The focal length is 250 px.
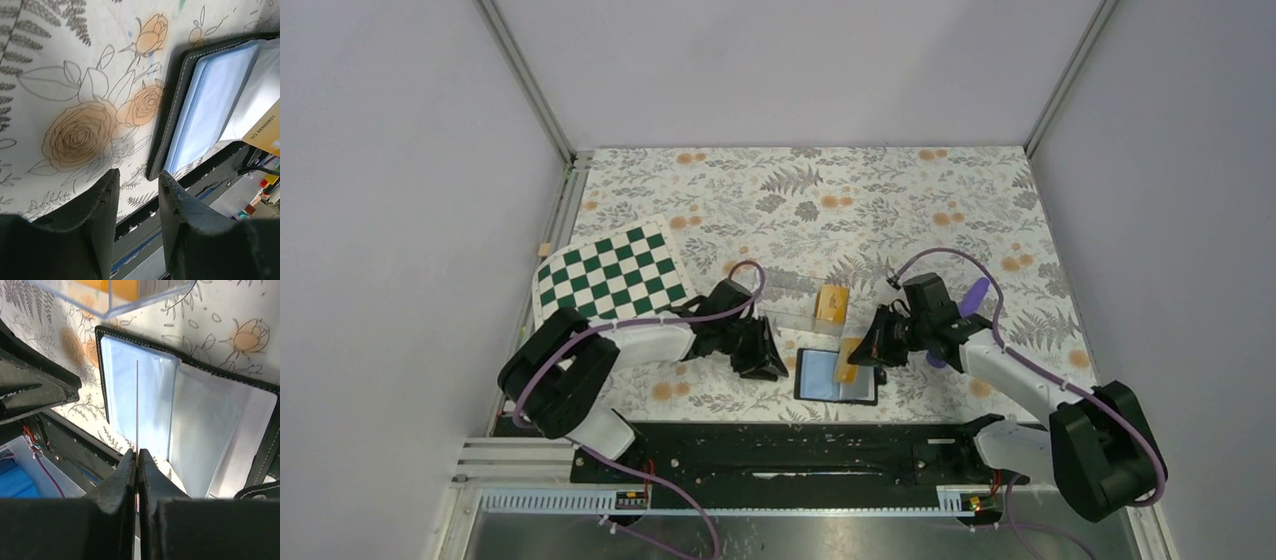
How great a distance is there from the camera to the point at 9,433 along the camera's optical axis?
48.1 centimetres

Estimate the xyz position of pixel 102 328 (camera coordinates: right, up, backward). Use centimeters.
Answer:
(-3.1, 7.4, -20.5)

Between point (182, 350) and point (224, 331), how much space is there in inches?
1.27

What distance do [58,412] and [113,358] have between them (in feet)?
0.643

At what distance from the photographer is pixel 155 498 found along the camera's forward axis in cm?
7.7

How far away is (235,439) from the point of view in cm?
15.6

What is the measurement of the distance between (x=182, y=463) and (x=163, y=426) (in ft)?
0.111

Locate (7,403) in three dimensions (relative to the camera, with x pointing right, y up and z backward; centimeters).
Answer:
(-12.3, 1.5, -23.3)

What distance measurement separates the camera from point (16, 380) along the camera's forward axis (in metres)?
0.223

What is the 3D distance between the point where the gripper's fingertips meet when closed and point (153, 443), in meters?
0.075

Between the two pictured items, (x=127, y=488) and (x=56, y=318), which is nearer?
(x=127, y=488)

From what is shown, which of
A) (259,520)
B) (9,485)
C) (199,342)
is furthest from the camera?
(9,485)

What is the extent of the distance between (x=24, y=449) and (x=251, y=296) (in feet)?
2.161

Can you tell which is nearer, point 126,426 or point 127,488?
point 127,488

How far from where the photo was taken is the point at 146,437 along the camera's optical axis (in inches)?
8.82

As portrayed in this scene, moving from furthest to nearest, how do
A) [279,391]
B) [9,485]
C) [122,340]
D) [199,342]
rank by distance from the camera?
[9,485]
[122,340]
[199,342]
[279,391]

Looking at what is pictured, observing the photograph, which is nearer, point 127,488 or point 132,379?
point 127,488

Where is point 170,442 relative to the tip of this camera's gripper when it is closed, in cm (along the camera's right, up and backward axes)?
(2.6, 0.1, -6.1)

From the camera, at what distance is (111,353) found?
20.1 centimetres

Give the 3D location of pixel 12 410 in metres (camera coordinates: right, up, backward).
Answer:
(-0.121, 0.009, -0.237)

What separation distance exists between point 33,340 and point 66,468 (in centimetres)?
23.1

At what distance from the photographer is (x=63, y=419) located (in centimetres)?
37.0

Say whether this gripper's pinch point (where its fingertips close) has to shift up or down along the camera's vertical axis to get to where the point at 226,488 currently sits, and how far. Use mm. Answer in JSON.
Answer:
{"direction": "down", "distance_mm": 29}

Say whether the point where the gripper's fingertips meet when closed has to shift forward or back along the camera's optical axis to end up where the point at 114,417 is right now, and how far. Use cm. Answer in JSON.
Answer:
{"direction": "forward", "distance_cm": 9.4}

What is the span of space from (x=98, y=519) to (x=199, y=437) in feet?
0.468

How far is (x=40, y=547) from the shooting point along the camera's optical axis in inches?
1.16

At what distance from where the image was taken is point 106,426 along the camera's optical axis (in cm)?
28.5
